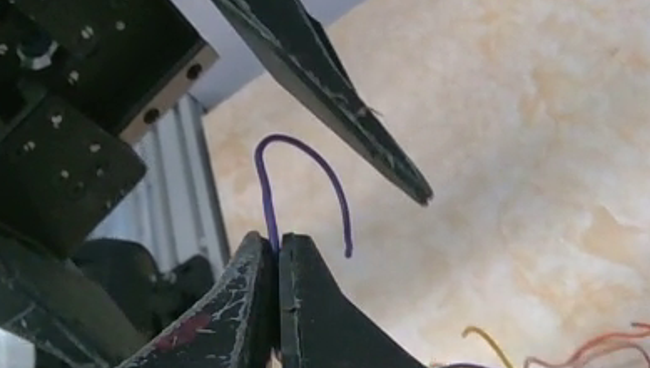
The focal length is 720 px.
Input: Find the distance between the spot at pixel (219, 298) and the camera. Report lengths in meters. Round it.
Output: Around 0.10 meters.
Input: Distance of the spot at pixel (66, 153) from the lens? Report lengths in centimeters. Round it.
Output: Around 21 centimeters.
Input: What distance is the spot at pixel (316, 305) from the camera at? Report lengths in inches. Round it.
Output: Around 4 inches.
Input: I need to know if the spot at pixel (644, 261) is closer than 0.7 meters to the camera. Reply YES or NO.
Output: YES.
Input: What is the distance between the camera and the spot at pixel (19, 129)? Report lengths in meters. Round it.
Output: Around 0.19 meters.
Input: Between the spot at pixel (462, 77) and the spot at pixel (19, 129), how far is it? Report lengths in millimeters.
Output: Around 398 millimeters.
